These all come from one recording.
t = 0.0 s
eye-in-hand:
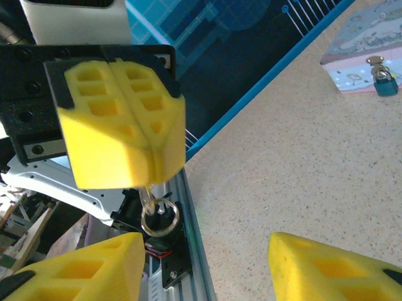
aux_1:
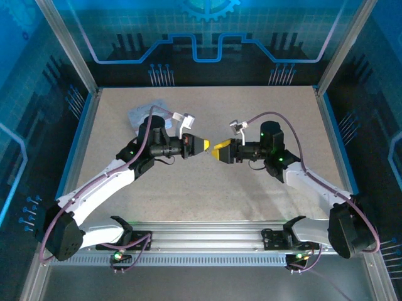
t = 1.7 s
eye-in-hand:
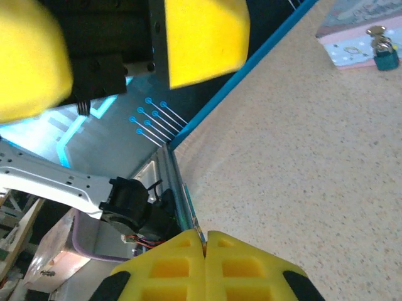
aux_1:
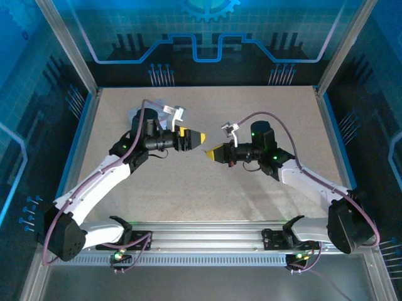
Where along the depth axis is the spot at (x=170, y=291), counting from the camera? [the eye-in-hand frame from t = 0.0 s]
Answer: About 45.1 cm
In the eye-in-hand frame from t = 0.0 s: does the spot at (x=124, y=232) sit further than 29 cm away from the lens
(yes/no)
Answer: Yes
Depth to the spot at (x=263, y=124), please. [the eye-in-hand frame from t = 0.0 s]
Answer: About 56.5 cm
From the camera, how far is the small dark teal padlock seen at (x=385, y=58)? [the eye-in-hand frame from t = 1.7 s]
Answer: About 33.4 cm
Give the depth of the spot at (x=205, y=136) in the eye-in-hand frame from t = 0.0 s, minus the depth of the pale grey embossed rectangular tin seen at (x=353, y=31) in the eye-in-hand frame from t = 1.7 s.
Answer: 44.3 cm
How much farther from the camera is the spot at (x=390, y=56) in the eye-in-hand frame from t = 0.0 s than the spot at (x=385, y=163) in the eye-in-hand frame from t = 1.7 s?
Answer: 4.5 cm
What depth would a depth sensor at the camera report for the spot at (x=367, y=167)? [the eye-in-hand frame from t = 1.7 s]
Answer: About 29.5 cm
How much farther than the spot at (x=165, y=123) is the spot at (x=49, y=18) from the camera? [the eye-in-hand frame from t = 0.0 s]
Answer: About 3.5 cm
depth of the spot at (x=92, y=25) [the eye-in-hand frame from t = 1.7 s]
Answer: About 12.6 cm
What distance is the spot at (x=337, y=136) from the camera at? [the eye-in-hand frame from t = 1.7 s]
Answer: About 34.9 cm
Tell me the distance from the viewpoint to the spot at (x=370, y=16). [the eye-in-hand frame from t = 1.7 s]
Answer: About 32.0 cm
